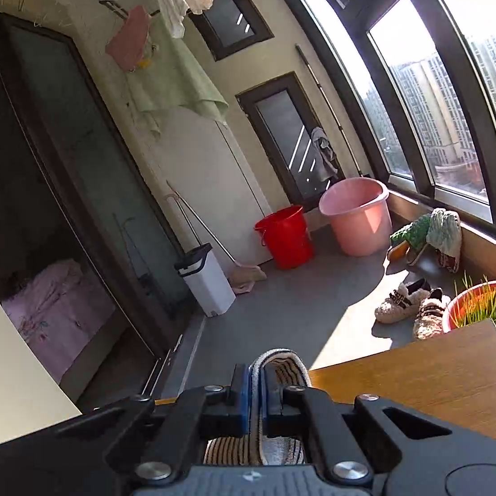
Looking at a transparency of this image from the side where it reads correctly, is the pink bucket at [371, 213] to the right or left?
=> right
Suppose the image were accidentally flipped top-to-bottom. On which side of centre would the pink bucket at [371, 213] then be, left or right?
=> right
